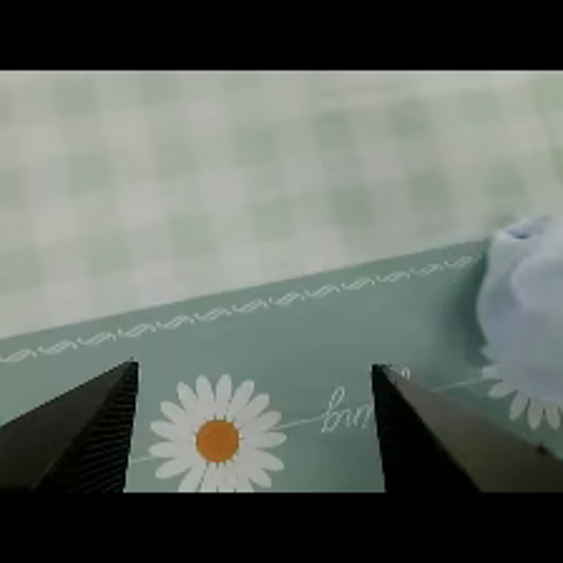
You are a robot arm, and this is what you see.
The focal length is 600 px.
- How far are the spot at (172, 370) and the spot at (345, 212) from each other in inches?
- 8.6 in
- How far are the spot at (448, 322) and the spot at (400, 327) from each other in inches?
- 1.9 in
- How far are the spot at (363, 257) and the spot at (18, 252) from each other in inches?
- 12.3 in
- Distance from camera to the spot at (363, 257): does it exceed 49 in?
- no
- Is the spot at (265, 468) more distant from the camera than 8.9 in?
- yes
